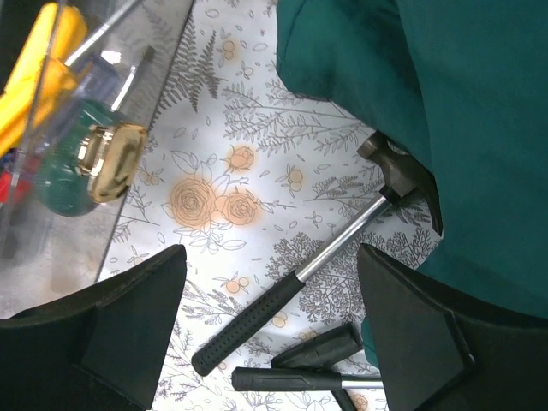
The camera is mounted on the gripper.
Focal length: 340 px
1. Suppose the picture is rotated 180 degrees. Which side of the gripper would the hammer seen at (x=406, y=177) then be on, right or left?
left
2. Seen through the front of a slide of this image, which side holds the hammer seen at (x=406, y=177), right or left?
right
